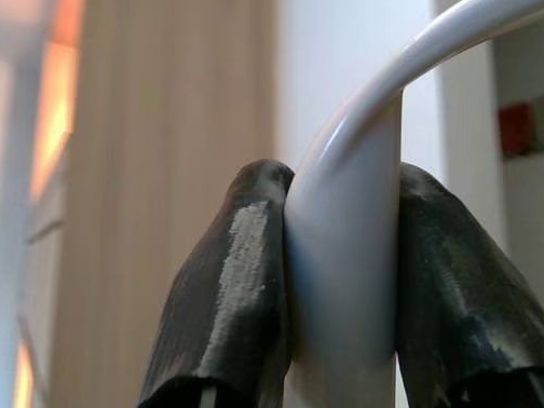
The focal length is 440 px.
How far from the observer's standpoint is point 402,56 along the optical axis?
6.1 cm

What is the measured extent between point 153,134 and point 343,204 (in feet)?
2.636

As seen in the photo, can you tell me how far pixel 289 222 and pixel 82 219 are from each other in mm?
789

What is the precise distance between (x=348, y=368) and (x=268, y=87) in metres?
0.881

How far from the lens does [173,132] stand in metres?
0.837

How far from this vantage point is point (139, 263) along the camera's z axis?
817 mm

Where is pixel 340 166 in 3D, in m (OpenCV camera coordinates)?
(0.010, -0.006, 0.065)

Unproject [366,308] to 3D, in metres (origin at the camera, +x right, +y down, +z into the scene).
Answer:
(0.016, 0.017, 0.072)

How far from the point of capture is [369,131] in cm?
6.2

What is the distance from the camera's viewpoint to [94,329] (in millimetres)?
825

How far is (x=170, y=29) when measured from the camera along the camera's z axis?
83.7cm

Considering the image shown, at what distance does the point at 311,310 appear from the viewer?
0.077 metres

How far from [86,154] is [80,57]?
0.572 feet

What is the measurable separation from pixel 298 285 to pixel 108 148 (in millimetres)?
790

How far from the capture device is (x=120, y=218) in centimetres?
81.0

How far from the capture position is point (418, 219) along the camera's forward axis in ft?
0.212

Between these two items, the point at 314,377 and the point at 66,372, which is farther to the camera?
the point at 66,372

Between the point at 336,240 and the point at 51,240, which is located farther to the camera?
the point at 51,240

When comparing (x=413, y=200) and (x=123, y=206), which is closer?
(x=413, y=200)

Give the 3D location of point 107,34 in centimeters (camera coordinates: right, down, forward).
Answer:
(-30.6, -31.6, 79.5)

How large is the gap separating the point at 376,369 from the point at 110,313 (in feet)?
2.791
